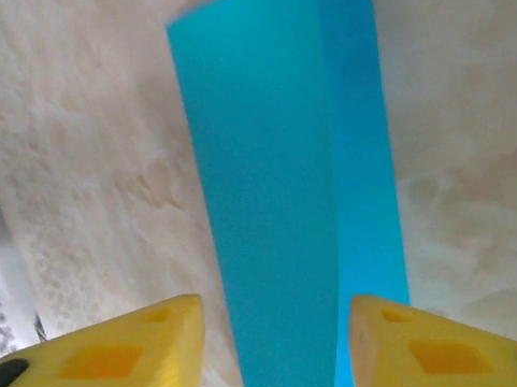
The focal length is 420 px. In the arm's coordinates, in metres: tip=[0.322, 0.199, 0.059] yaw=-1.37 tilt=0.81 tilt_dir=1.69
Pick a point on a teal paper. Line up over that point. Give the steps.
Teal paper: at (248, 55)
Going straight down, the gripper lands at: (391, 234)
Gap right in the picture ≈ -0.055 m
Gap up in the picture ≈ 0.046 m
Picture right, in the arm's axes = (cos(yaw), sin(yaw)) = (cos(-1.37), sin(-1.37)) = (0.199, -0.980)
Picture up, in the arm's axes = (-sin(yaw), cos(yaw)) = (0.980, 0.199)
Move = gap right × picture right + gap up × picture up = -0.055 × (0.199, -0.980) + 0.046 × (0.980, 0.199) = (0.034, 0.063) m
Target = tip + move = (0.322, 0.199) + (0.034, 0.063) = (0.356, 0.262) m
Distance to move = √(0.034² + 0.063²) = 0.072 m
Lined up before the move (within 0.02 m)? 0.072 ≥ 0.02, so no
